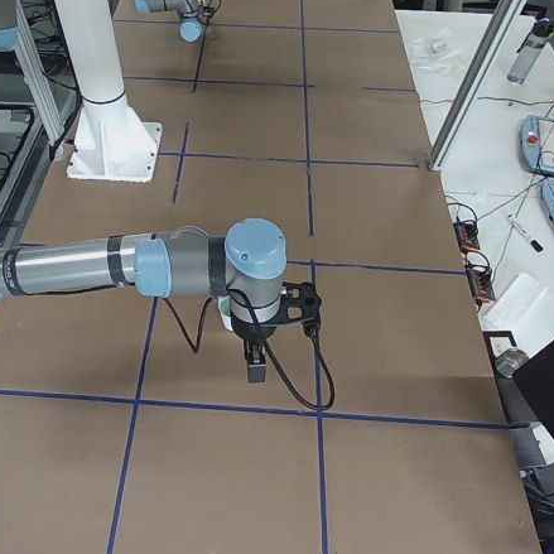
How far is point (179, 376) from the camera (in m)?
1.054
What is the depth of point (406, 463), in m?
0.950
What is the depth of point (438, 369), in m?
1.065
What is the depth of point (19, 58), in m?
1.214
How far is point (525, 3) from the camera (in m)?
1.014
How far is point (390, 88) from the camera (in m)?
1.687
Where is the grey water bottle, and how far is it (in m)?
(525, 59), 1.802 m
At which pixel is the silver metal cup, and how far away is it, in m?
(507, 361), 1.084 m
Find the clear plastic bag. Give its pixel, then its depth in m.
(437, 54), 1.948 m
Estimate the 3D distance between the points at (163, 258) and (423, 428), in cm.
73.0
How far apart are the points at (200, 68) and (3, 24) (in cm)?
119.7
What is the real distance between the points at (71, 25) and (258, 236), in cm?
85.6
